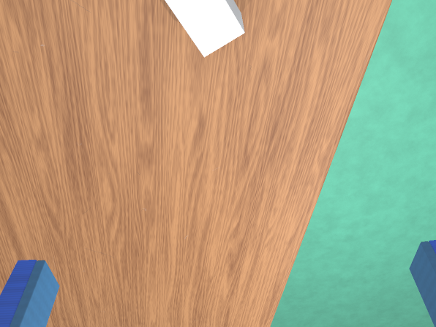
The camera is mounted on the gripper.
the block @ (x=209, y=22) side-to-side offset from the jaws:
left 0.01m
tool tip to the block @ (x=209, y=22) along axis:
0.23m
